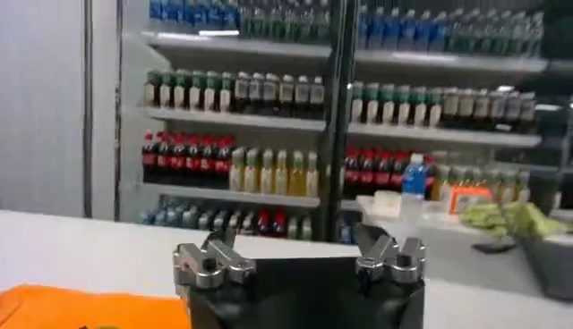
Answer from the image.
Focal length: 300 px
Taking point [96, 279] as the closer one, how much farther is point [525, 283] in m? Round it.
0.1 m.
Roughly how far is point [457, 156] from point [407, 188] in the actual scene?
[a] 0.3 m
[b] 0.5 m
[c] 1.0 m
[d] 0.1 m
[c] 1.0 m
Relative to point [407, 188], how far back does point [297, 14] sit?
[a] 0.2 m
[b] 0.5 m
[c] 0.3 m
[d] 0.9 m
[b] 0.5 m
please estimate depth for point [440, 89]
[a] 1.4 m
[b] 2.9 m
[a] 1.4 m
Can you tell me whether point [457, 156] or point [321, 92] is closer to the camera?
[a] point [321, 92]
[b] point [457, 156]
[a] point [321, 92]
